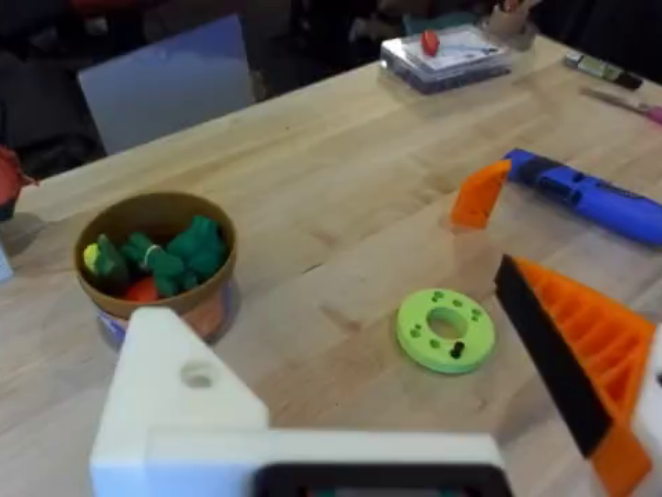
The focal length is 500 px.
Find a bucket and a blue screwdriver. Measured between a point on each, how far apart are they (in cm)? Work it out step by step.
Bucket: at (156, 214), depth: about 48.8 cm
Blue screwdriver: at (619, 209), depth: about 56.7 cm
Gap in the image plane: about 50.7 cm
Depth gap = 56.7 - 48.8 = 7.9 cm
Straight-line distance = sqrt(gap in the image plane^2 + depth gap^2) = sqrt(50.7^2 + 7.9^2) = 51.3 cm
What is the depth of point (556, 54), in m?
0.915
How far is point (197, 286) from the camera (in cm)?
42.4
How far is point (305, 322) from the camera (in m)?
0.496
